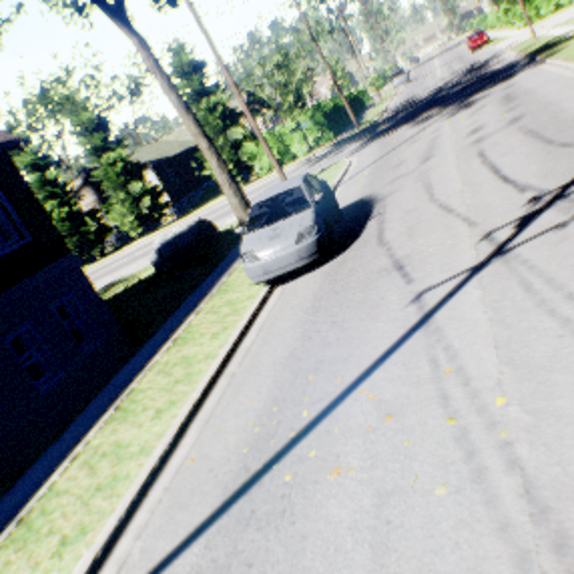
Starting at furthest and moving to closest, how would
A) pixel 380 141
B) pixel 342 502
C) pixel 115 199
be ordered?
pixel 115 199 > pixel 380 141 > pixel 342 502

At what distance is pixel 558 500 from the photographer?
423 centimetres

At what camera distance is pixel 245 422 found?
8158 mm

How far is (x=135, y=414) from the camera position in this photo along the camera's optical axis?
10399mm

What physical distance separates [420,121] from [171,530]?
2477cm

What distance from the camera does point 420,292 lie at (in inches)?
356

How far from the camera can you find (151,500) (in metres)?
7.58

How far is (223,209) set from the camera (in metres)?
37.3

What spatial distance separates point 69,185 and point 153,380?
41888 mm

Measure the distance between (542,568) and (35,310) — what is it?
15331mm

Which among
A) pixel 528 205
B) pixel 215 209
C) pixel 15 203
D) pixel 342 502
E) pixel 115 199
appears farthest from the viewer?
pixel 115 199

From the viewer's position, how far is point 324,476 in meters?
6.05

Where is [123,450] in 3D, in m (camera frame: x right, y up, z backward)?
(-2.22, -2.24, -9.19)

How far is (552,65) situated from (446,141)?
24.7 ft

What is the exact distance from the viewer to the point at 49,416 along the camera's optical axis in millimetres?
15984

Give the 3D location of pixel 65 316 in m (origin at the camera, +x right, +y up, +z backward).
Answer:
(-6.59, -0.82, -19.92)

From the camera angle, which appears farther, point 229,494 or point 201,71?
point 201,71

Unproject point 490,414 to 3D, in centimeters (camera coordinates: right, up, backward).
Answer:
(178, -109, -551)

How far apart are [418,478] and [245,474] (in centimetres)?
227

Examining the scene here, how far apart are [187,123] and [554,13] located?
1613 inches

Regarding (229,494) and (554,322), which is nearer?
(554,322)

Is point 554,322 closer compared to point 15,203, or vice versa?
point 554,322

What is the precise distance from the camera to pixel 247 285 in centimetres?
1478
